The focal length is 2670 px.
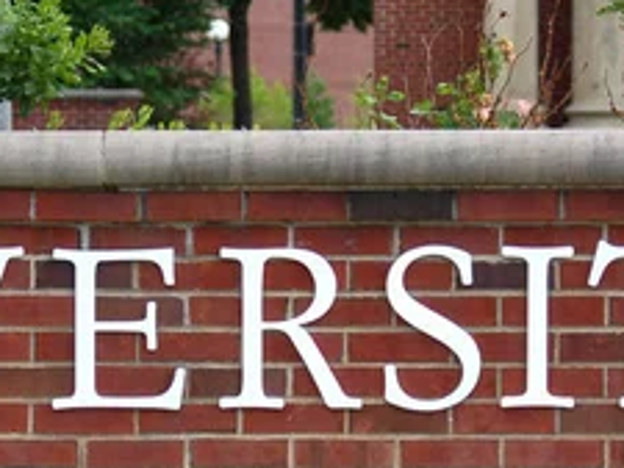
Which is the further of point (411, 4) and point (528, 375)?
point (411, 4)

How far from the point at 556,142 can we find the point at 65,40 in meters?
2.12

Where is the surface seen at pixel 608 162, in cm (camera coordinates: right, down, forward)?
(92, -22, 834)

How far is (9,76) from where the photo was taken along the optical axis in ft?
31.7

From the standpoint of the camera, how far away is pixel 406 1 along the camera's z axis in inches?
1436

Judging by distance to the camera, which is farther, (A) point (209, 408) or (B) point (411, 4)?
(B) point (411, 4)

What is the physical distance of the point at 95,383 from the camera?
835 cm

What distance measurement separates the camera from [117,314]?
27.4ft

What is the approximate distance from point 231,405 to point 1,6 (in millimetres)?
2130

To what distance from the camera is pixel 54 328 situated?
27.4 feet

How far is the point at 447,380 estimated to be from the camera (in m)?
8.39

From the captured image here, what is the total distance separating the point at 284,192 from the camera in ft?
27.4

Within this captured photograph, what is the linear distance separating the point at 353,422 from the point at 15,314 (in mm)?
1113

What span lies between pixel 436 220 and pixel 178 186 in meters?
0.81

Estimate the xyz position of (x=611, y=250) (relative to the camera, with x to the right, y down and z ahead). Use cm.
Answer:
(93, 5, 842)

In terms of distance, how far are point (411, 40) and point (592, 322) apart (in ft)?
90.9

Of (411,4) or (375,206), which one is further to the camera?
(411,4)

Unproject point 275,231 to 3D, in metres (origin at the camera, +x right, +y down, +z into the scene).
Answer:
(-0.11, -0.01, 8.36)

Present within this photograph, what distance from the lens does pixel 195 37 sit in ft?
151

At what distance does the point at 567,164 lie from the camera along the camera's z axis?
8344mm

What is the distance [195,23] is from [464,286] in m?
35.7
